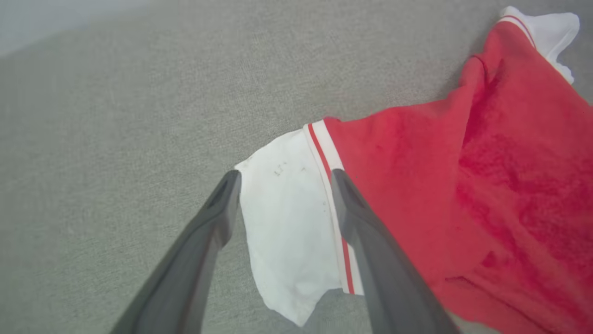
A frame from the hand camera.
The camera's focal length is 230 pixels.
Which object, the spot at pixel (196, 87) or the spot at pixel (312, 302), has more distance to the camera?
the spot at pixel (196, 87)
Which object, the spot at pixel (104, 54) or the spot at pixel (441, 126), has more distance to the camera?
the spot at pixel (104, 54)
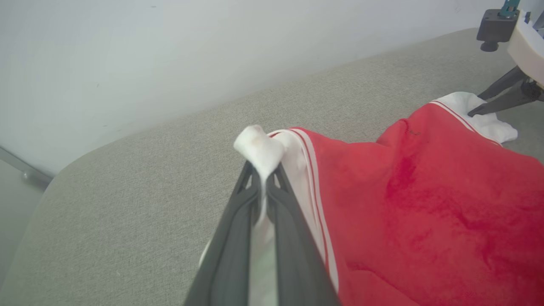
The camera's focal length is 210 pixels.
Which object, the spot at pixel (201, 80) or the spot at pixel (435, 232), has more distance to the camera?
the spot at pixel (201, 80)
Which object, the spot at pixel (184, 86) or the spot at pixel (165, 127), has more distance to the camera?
the spot at pixel (184, 86)
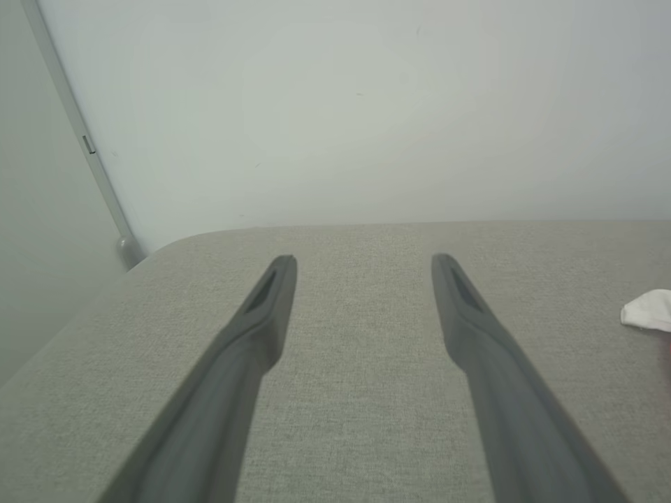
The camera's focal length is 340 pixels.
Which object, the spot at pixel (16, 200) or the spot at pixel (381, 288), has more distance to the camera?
the spot at pixel (16, 200)
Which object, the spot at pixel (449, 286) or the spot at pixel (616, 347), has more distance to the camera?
the spot at pixel (616, 347)
